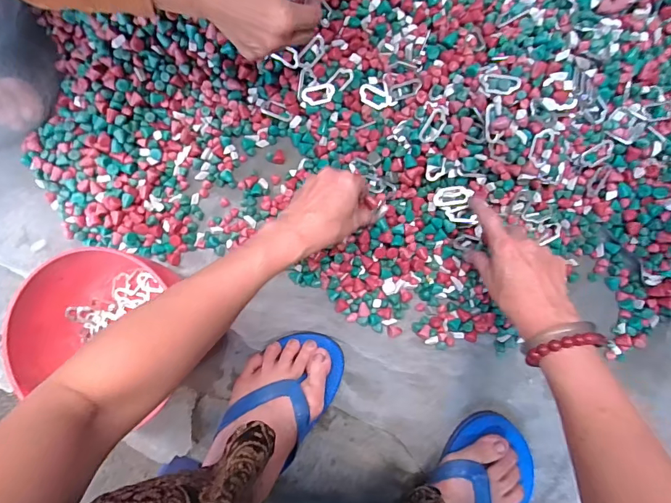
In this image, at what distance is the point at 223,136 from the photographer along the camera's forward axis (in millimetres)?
515

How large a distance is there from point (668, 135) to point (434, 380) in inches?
14.42

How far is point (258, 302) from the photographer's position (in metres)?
0.488

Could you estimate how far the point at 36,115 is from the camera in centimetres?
51.8

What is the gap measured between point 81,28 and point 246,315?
1.285 ft

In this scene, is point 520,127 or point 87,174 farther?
point 87,174

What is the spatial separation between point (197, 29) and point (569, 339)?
0.496 m

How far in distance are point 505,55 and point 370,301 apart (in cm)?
30.5

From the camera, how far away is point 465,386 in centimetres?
50.1

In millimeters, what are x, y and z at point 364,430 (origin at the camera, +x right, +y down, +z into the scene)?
(35, 214, 509)

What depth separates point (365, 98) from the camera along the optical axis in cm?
50.3

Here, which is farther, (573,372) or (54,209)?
(54,209)

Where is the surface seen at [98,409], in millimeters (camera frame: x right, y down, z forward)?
(-153, 102, 275)

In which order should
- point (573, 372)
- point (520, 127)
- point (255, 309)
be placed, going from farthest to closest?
point (255, 309), point (520, 127), point (573, 372)

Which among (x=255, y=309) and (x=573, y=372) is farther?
(x=255, y=309)

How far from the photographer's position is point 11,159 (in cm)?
52.9

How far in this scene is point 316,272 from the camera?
50.6cm

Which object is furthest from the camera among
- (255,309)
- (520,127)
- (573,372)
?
(255,309)

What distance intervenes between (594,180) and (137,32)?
543 millimetres

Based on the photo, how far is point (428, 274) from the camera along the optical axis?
19.72 inches

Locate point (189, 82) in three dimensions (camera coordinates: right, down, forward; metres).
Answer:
(-0.174, -0.202, 0.507)

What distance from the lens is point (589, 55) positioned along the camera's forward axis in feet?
1.383

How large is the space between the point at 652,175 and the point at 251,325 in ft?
1.539
